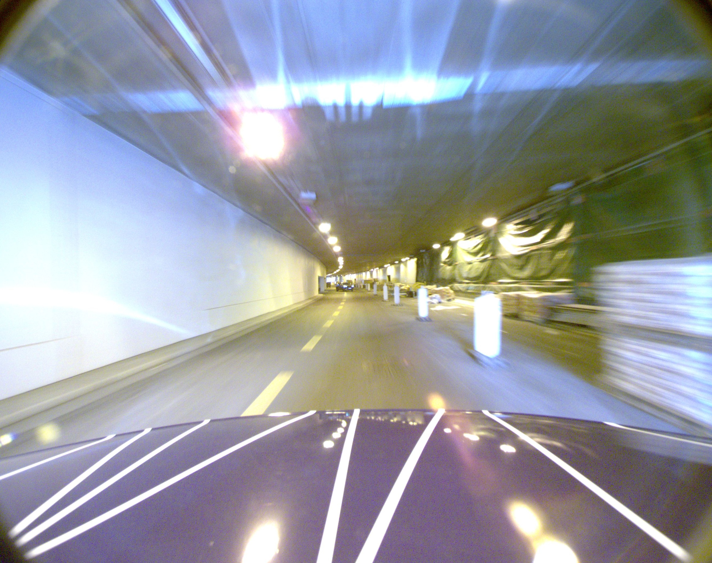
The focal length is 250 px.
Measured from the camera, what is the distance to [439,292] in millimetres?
16764

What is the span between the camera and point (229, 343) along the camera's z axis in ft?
23.6

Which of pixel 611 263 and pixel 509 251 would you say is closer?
pixel 611 263

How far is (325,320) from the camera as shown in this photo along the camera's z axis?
1097 cm

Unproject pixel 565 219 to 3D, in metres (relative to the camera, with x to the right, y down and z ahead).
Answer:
(7.23, -2.24, 8.67)

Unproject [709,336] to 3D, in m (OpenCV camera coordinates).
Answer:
(3.03, 0.44, 2.15)

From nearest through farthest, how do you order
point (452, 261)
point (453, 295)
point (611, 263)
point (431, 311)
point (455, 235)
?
point (611, 263), point (431, 311), point (455, 235), point (453, 295), point (452, 261)

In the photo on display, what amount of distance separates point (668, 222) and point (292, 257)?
1624cm

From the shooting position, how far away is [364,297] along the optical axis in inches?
975

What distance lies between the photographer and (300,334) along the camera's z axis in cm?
816

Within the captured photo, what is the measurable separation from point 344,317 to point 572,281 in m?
8.59

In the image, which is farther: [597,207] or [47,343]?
[597,207]

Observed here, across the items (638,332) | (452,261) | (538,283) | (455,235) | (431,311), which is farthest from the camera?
(452,261)

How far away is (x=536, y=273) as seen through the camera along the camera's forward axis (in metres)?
10.1

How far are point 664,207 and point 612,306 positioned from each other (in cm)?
542

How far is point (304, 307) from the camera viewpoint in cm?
1674

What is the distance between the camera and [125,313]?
196 inches

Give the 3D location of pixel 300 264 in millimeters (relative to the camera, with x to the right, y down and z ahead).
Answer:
(-4443, -1568, 19598)

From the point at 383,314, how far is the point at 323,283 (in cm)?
2959

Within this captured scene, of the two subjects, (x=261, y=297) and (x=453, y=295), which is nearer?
(x=261, y=297)

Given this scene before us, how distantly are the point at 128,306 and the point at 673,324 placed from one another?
8.10 m

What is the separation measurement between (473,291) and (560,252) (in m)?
6.83

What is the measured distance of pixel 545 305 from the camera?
794cm
